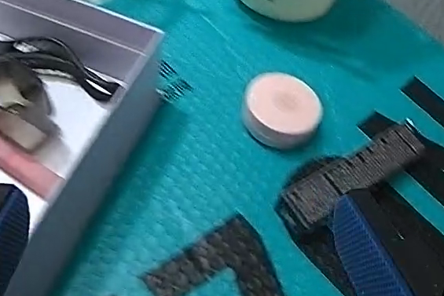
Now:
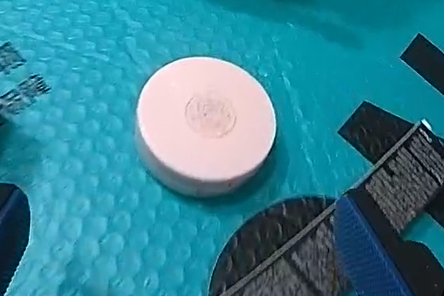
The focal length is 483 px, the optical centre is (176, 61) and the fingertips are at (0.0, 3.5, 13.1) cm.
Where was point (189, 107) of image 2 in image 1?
[274, 96]
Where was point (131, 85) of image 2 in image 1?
[238, 89]
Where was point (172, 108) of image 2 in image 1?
[264, 96]
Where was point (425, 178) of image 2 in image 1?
[406, 148]
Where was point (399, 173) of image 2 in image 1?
[389, 143]
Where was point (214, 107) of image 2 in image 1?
[288, 98]
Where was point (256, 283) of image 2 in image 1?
[308, 184]
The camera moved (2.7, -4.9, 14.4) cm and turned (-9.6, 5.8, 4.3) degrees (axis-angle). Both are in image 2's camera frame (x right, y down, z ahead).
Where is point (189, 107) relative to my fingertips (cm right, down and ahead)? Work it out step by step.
Same point in image 1: (274, 96)
Lens distortion: small
Without the rotation = (274, 96) rotated by (9.6, -5.8, -4.3) degrees = (223, 9)
Parallax in y = 9 − 107 = -98 px
Pixels from centre = 9 − 61 = -52 px
Depth = (focal length × move down − pixels from centre × move ahead) / parallax = (483 × (-4.9) − (-52) × 14.4) / (-98) = (-2366.7 − (-748.8)) / (-98) = -1617.9 / (-98) = 16.5 cm
Right of the camera = (x − centre x) × depth / focal length = (189 − 176) × 16.5 / 483 = 0.4 cm
Down from the camera = (y − centre y) × depth / focal length = (107 − 61) × 16.5 / 483 = 1.6 cm
Offset = (right, down, depth) − fingertips = (0.4, 1.6, 16.5) − (0.0, 3.5, 13.1) = (0.4, -1.9, 3.4) cm
Between the fingers? no
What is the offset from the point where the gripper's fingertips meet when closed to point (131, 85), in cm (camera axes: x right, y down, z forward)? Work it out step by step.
Same point in image 1: (238, 89)
Lens distortion: small
Without the rotation = (238, 89) rotated by (9.6, -5.8, -4.3) degrees = (188, 5)
Parallax in y = 5 − 85 = -80 px
Pixels from centre = 5 − 61 = -56 px
Depth = (focal length × move down − pixels from centre × move ahead) / parallax = (483 × (-4.9) − (-56) × 14.4) / (-80) = (-2366.7 − (-806.4)) / (-80) = -1560.3 / (-80) = 19.5 cm
Right of the camera = (x − centre x) × depth / focal length = (131 − 176) × 19.5 / 483 = -1.8 cm
Down from the camera = (y − centre y) × depth / focal length = (85 − 61) × 19.5 / 483 = 1.0 cm
Offset = (right, down, depth) − fingertips = (-1.8, 1.0, 19.5) − (0.0, 3.5, 13.1) = (-1.8, -2.5, 6.4) cm
Between the fingers? no
